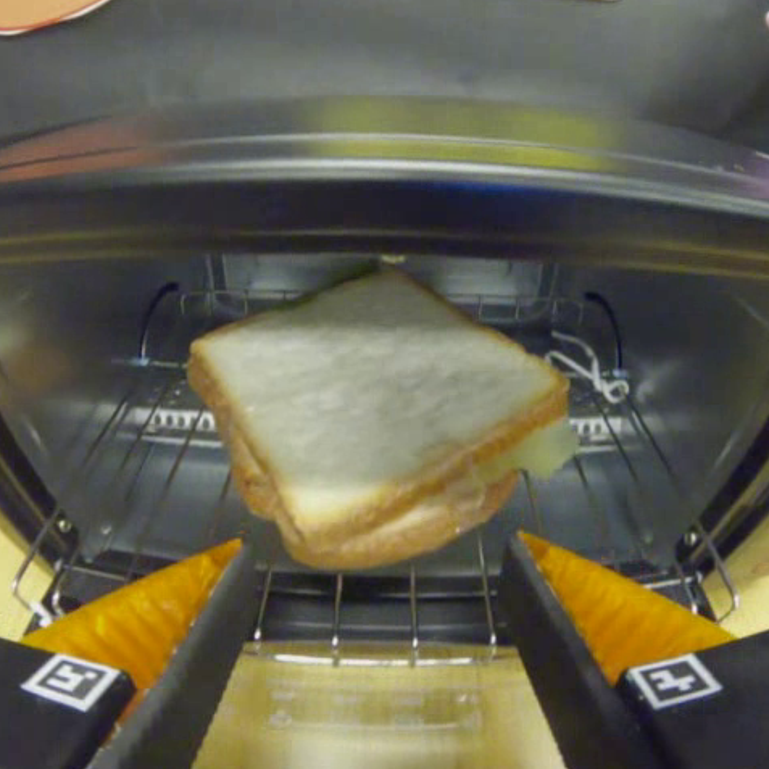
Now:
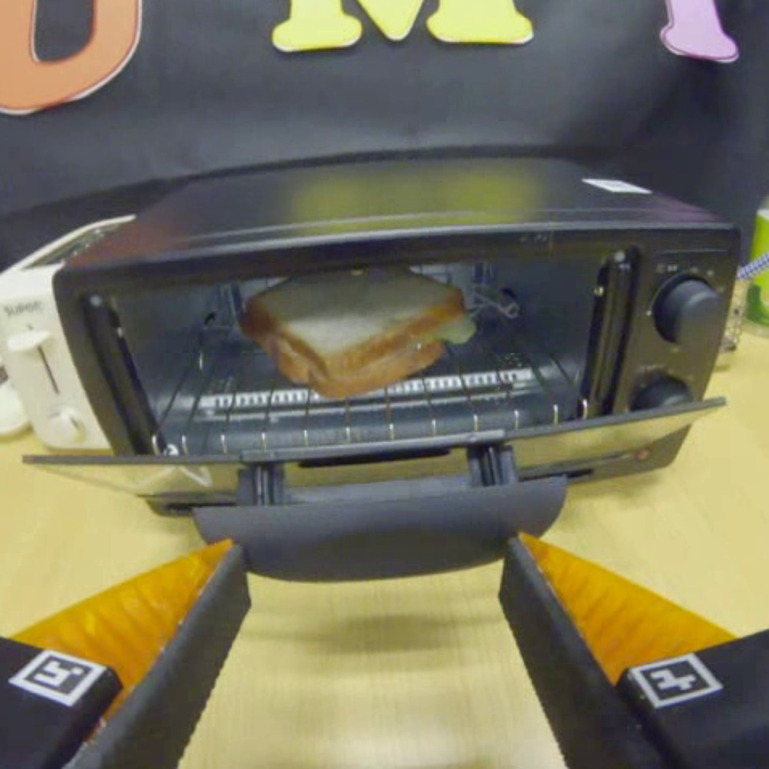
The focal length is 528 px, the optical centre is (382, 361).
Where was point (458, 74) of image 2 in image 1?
[531, 24]
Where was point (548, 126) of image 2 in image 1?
[631, 95]
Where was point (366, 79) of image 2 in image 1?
[420, 17]
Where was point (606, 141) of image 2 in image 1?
[696, 121]
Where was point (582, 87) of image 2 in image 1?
[676, 59]
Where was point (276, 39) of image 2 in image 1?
out of view
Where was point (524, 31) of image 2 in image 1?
out of view
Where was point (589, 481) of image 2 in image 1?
hidden
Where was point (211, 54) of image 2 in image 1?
out of view
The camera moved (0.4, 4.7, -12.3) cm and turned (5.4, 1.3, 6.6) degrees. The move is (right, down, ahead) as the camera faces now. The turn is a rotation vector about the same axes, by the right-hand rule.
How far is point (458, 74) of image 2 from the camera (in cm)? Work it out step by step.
Same point in image 1: (531, 24)
Lens distortion: too large to triangulate
Depth ≈ 61.9 cm
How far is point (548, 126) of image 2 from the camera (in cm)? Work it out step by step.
Same point in image 1: (631, 95)
Lens distortion: too large to triangulate
Depth ≈ 65.8 cm
